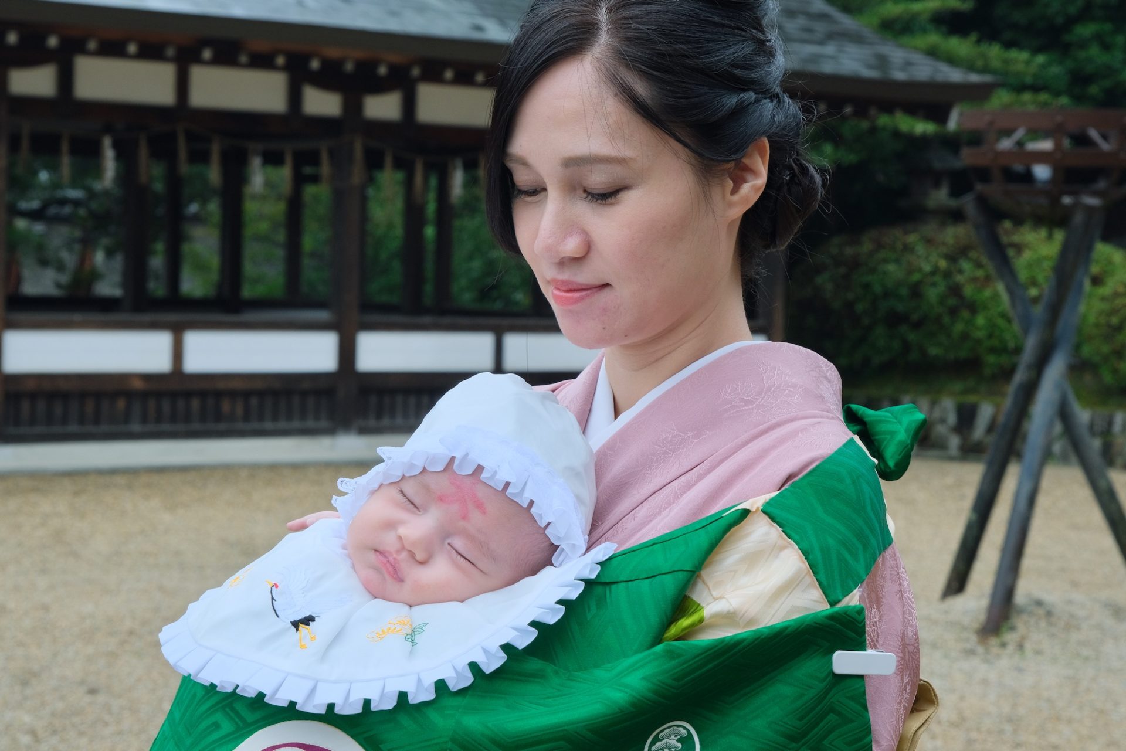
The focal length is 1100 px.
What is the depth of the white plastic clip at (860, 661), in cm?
90.1
